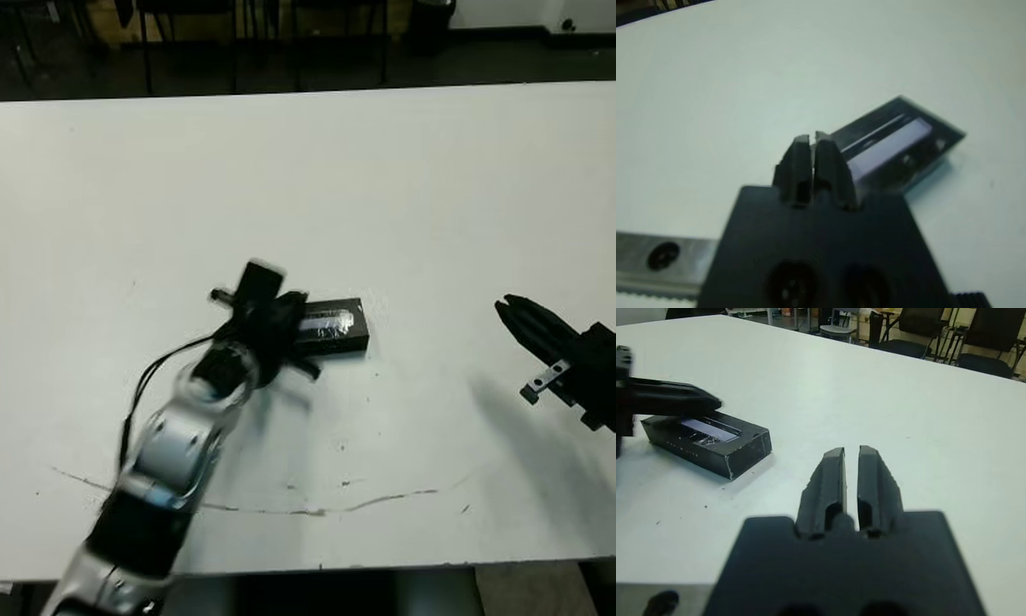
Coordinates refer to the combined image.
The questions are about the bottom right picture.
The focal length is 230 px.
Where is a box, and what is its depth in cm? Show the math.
Pixel: (719, 442)
Edge pixels: (647, 418), (762, 459)
Span in pixels = sqrt((762 - 647)^2 + (459 - 418)^2) = 122 px
True span ≈ 11.8 cm
Distance = focal length * true span / span in pixels = 230 * 11.8 / 122 = 22.2 cm
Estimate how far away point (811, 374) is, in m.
0.434
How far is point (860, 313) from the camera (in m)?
2.404
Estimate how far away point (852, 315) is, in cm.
257.8
